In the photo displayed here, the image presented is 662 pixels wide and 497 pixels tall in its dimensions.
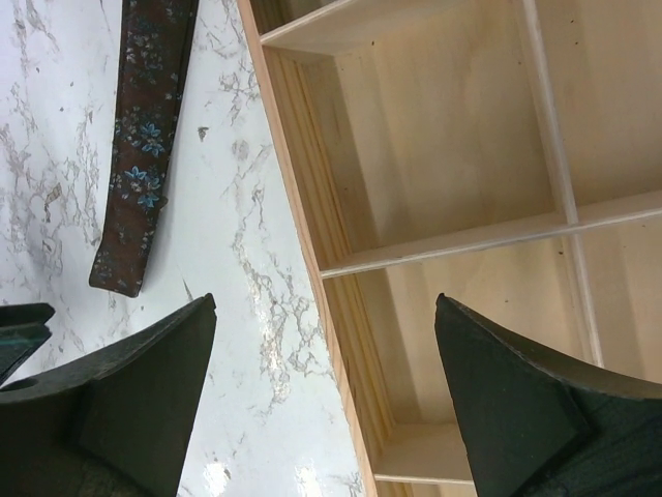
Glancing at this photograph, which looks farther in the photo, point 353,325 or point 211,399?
point 211,399

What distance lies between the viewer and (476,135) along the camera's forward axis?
195 millimetres

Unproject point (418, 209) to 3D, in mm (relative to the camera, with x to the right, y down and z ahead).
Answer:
(47, -21, 213)

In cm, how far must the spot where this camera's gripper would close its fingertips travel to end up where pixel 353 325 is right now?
7.0

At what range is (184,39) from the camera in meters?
0.248

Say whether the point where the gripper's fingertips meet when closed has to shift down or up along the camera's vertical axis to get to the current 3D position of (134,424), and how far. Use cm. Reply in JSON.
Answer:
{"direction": "down", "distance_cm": 1.7}

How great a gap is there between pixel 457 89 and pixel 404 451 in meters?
0.188

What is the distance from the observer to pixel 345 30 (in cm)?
19.0

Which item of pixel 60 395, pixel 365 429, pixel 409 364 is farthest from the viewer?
pixel 409 364

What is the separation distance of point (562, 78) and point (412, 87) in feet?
0.219

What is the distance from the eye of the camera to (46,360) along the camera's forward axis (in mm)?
390

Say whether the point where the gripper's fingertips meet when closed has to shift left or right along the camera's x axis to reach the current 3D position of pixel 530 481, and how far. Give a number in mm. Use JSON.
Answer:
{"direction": "right", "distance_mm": 43}

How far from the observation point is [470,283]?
211 mm

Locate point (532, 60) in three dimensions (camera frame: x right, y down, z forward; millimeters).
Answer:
(74, -69, 146)

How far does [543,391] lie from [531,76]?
0.150 metres

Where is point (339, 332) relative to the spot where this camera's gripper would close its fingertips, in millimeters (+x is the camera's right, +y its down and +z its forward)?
(7, 20, 51)

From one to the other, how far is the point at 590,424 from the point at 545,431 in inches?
0.56

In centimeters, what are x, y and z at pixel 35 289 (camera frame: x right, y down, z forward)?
(-27.5, 3.7, 37.4)

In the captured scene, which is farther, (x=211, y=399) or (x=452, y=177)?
(x=211, y=399)

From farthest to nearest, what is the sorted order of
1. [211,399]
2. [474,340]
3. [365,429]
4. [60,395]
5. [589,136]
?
[211,399] > [365,429] > [589,136] > [474,340] > [60,395]

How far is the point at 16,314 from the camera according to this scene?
0.312m

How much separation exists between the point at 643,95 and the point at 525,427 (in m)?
0.160

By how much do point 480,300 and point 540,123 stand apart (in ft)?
0.296

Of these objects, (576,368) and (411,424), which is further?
(411,424)

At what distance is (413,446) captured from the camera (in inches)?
8.56

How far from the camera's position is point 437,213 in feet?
0.690

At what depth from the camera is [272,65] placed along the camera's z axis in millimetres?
188
